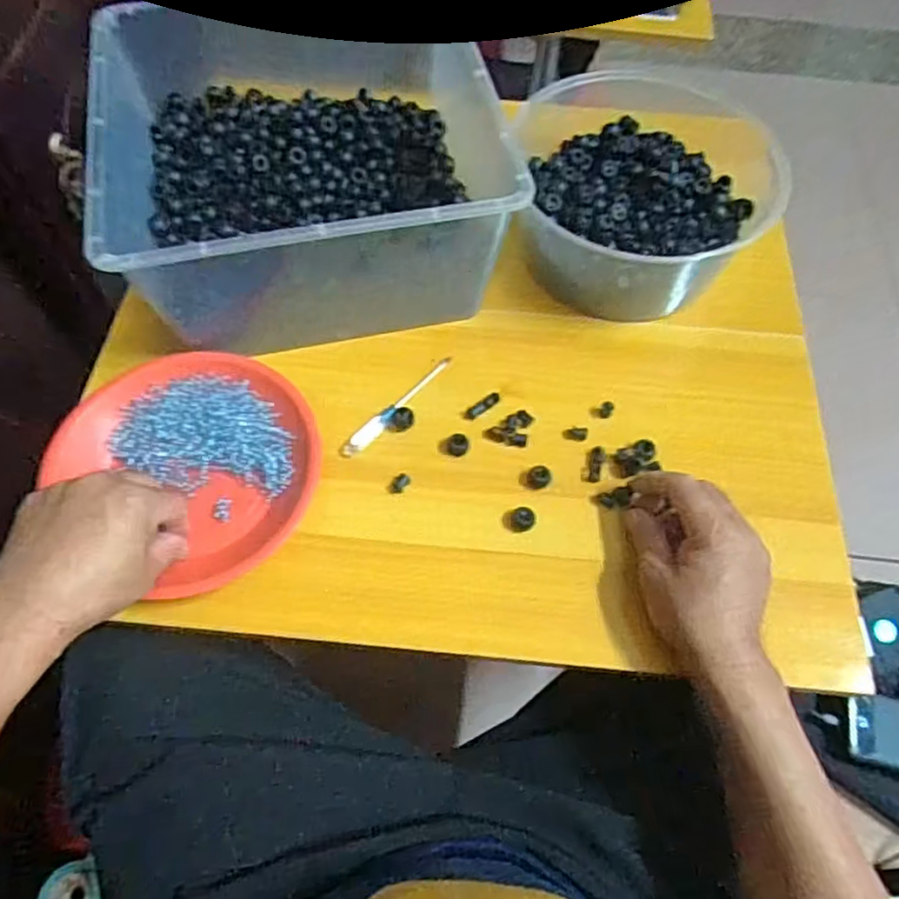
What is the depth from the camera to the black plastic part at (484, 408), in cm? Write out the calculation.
Opposite edges: (464, 418), (499, 394)
Real span across the view ≈ 3.4 cm
Span in the image = sqrt((499 - 464)^2 + (418 - 394)^2) = 42 px
Focal length ≈ 680 px
Depth = focal length * real span / span in the image = 680 * 3.4 / 42 = 55.0 cm
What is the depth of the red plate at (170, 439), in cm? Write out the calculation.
Opposite edges: (146, 598), (316, 427)
Real span across the view ≈ 18.1 cm
Span in the image = sqrt((316 - 146)^2 + (598 - 427)^2) = 241 px
Depth = focal length * real span / span in the image = 680 * 18.1 / 241 = 51.1 cm
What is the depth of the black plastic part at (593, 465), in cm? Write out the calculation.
Opposite edges: (598, 446), (591, 483)
Real span across the view ≈ 2.9 cm
Span in the image = sqrt((598 - 591)^2 + (483 - 446)^2) = 38 px
Depth = focal length * real span / span in the image = 680 * 2.9 / 38 = 51.9 cm
